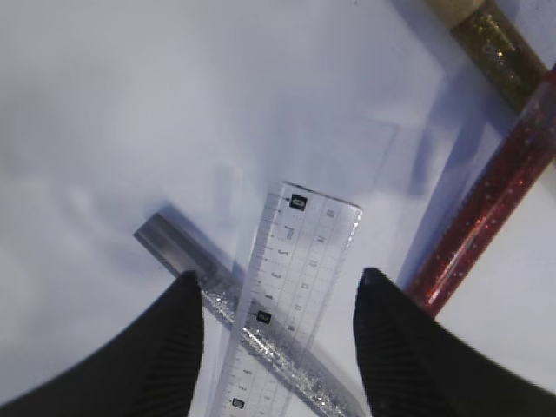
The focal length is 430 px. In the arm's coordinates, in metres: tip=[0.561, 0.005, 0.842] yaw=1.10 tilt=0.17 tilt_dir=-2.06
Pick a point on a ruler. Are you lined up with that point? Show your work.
Ruler: pixel (307, 226)
Going straight down, the gripper lands at: (293, 209)
Offset right in the image ≈ 0.006 m
Offset up in the image ≈ -0.007 m
Image right, in the arm's axes = (cos(yaw), sin(yaw)) = (cos(1.10), sin(1.10)) = (0.454, 0.891)
Image up, in the arm's axes = (-sin(yaw), cos(yaw)) = (-0.891, 0.454)
Move = offset right × image right + offset up × image up = 0.006 × (0.454, 0.891) + (-0.007) × (-0.891, 0.454) = (0.009, 0.002) m
Target = tip + move = (0.561, 0.005) + (0.009, 0.002) = (0.570, 0.007) m
Distance to move = √(0.009² + 0.002²) = 0.009 m
Lined up (within 0.02 m)? 0.009 < 0.02, so yes
